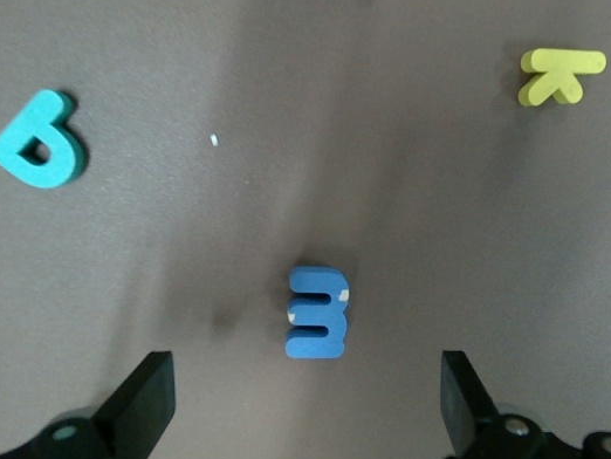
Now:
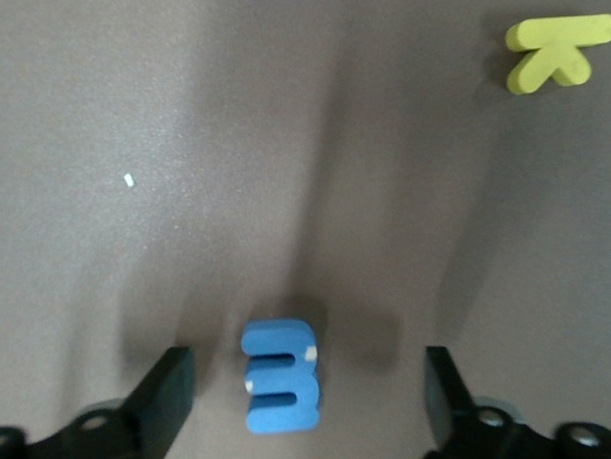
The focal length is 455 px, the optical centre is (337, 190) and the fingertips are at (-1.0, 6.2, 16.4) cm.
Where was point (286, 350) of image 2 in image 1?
[324, 290]
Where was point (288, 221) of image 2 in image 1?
[336, 189]
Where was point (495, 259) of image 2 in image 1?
[495, 235]
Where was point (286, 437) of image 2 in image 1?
[316, 363]
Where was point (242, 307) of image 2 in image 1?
[291, 254]
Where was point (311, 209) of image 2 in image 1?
[356, 180]
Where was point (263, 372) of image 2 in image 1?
[304, 307]
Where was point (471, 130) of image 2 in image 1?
[486, 130]
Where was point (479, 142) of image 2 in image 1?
[492, 140]
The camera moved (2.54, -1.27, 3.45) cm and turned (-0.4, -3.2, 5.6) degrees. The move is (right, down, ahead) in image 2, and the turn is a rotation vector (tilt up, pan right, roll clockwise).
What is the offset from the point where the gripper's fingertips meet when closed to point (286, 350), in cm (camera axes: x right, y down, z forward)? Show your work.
Same point in image 1: (324, 290)
Lens distortion: small
With the camera's turn undone = (324, 290) rotated by (0.4, 3.2, -5.6) degrees = (359, 286)
Shift in x = 359 - 286 = 73 px
Pixels from centre = 359 - 337 = 22 px
Depth = (focal length · move right - pixels from centre · move ahead) / shift = (455 · 2.54 - 22 · 3.45) / 73 = (1155.7 - 75.9) / 73 = 1079.8 / 73 = 14.8 cm
Right of the camera = (x - centre x) · depth / focal length = (286 - 337) · 14.8 / 455 = -1.7 cm
Down from the camera = (y - centre y) · depth / focal length = (350 - 190) · 14.8 / 455 = 5.2 cm
Offset = (right, down, depth) - fingertips = (-1.7, 5.2, 14.8) - (-1.0, 6.2, 16.4) = (-0.7, -1.0, -1.6) cm
If I closed now, would that point be between the fingertips? maybe
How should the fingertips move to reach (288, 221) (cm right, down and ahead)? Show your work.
Same point in image 1: (336, 189)
Lens distortion: small
With the camera's turn undone = (336, 189) rotated by (0.4, 3.2, -5.6) degrees = (361, 185)
Shift in x = 361 - 288 = 73 px
Pixels from centre = 361 - 337 = 24 px
Depth = (focal length · move right - pixels from centre · move ahead) / shift = (455 · 2.54 - 24 · 3.45) / 73 = (1155.7 - 82.8) / 73 = 1072.9 / 73 = 14.7 cm
Right of the camera = (x - centre x) · depth / focal length = (288 - 337) · 14.7 / 455 = -1.6 cm
Down from the camera = (y - centre y) · depth / focal length = (221 - 190) · 14.7 / 455 = 1.0 cm
Offset = (right, down, depth) - fingertips = (-1.6, 1.0, 14.7) - (-1.0, 6.2, 16.4) = (-0.6, -5.2, -1.7) cm
If I closed now, would that point be between the fingertips? no
